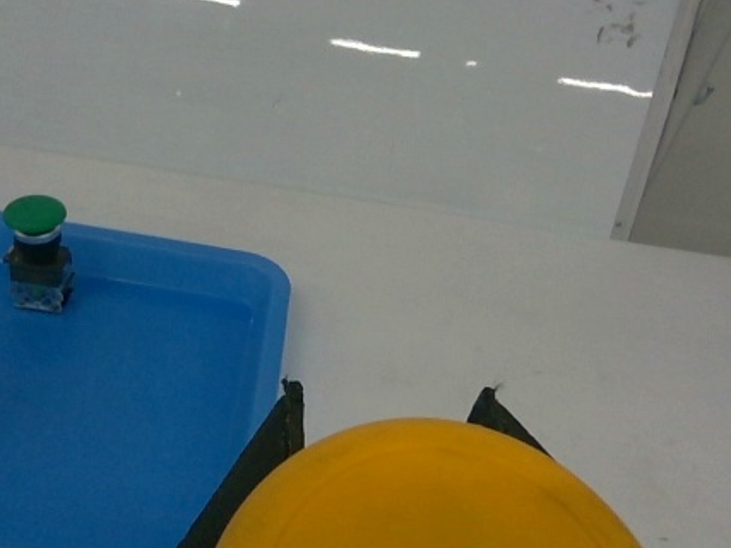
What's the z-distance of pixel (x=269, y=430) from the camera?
83 millimeters
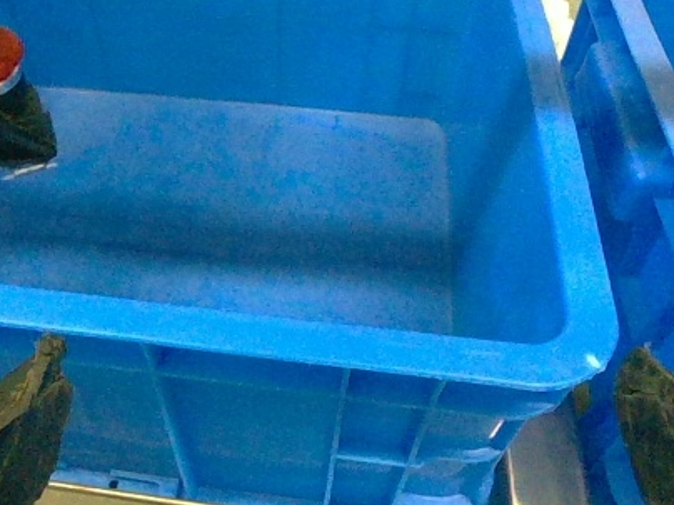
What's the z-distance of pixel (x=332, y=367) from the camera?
214 millimeters
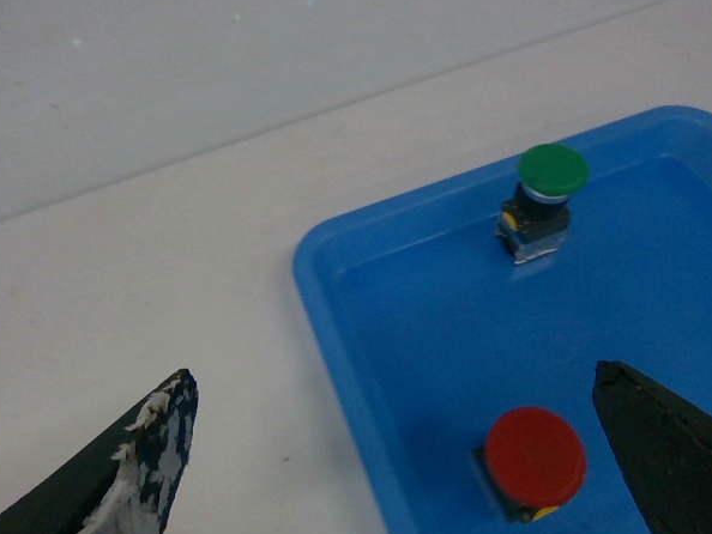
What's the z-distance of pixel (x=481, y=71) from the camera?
447 millimeters
